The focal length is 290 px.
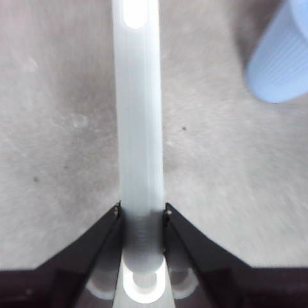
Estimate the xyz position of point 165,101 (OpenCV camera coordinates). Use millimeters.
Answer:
(12, -52, 288)

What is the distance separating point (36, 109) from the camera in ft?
0.893

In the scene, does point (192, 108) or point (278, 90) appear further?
point (192, 108)

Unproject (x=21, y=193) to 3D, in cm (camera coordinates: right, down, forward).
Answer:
(-11.8, 3.6, 25.6)

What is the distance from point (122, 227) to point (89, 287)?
42mm

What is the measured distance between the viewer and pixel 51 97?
27.6 centimetres

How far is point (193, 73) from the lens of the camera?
297 millimetres

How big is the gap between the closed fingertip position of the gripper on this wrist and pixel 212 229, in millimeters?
154

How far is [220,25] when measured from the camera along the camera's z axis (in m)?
0.310

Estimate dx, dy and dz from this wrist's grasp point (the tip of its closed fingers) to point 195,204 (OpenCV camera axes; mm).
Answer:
(43, 20, 139)

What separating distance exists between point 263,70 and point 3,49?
0.244 m

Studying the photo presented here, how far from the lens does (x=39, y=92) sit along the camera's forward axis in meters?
0.276

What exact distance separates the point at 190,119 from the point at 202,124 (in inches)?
0.51

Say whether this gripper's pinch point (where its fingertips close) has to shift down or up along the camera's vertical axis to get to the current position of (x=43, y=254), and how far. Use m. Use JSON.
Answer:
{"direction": "down", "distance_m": 0.059}

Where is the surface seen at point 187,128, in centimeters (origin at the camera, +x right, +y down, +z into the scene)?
(3.3, -2.5, 28.5)

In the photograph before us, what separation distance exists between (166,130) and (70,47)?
12.7 cm

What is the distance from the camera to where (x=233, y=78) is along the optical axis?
30.0cm

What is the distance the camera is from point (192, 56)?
0.986 feet

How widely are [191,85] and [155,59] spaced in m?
0.186

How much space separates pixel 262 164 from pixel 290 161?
29 millimetres

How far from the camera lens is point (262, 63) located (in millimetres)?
256

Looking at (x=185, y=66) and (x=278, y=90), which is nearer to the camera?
(x=278, y=90)

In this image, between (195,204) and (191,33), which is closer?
(195,204)

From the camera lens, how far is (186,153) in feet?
0.918

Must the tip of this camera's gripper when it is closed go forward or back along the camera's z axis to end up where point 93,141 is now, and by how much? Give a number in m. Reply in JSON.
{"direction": "forward", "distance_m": 0.140}
